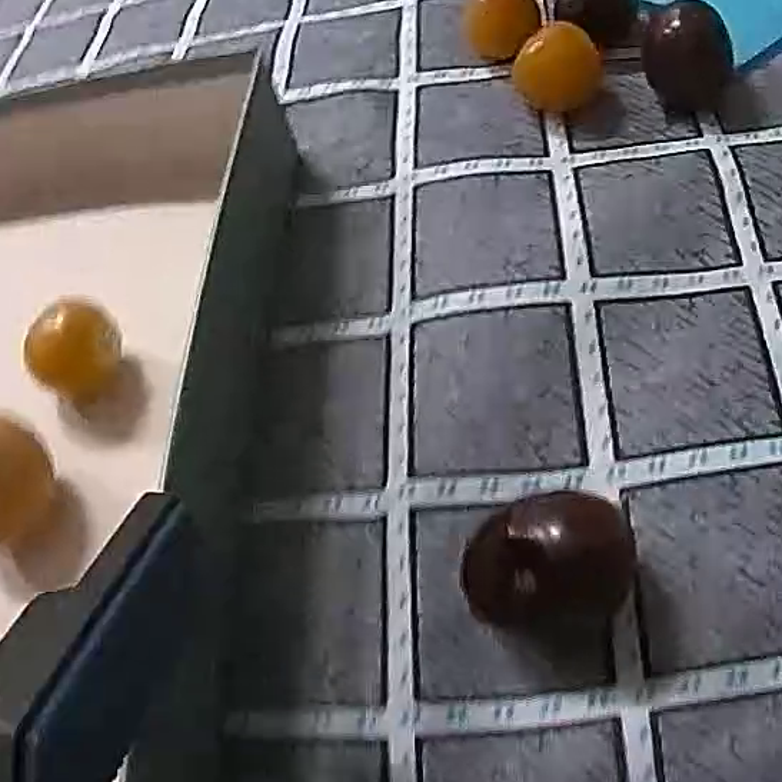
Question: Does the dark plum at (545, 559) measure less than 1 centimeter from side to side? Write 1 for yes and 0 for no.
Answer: 0

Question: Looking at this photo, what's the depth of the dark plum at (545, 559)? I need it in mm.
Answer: 129

